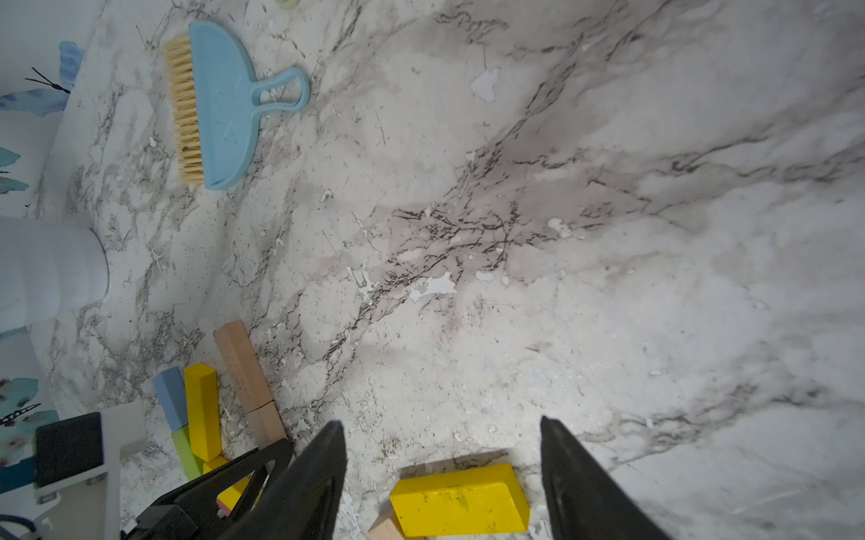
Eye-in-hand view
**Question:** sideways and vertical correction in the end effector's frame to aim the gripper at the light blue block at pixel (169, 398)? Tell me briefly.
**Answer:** It's 29.1 cm to the left and 17.7 cm down.

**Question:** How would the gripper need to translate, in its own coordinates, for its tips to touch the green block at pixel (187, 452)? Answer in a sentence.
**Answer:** Reaching the green block at pixel (187, 452) means the fingers travel 27.0 cm to the left, 22.5 cm down and 14.5 cm forward.

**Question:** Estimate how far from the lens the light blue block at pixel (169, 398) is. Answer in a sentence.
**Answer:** From where the picture was taken, the light blue block at pixel (169, 398) is about 32.8 cm away.

